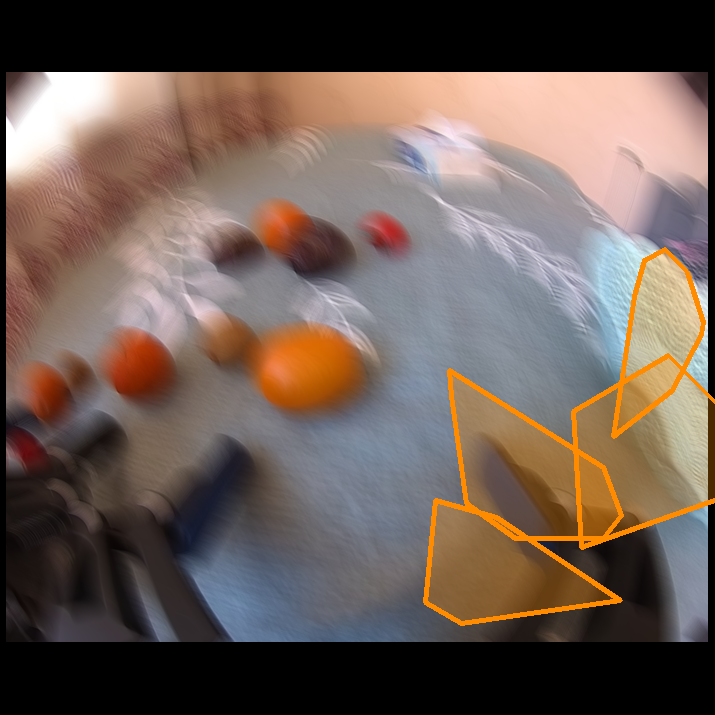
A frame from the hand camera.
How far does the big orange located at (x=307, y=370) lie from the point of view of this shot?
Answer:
around 4.2 inches
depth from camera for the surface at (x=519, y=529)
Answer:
around 2.5 inches
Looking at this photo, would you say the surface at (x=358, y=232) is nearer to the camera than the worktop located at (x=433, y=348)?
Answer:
no
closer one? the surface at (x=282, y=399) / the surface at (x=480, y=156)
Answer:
the surface at (x=282, y=399)
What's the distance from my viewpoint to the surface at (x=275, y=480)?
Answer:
around 4.1 inches
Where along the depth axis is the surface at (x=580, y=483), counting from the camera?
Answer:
around 3.5 inches
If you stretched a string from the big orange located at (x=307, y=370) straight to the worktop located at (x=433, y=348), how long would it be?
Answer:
around 2.7 inches
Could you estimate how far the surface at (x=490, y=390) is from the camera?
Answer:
around 5.0 inches
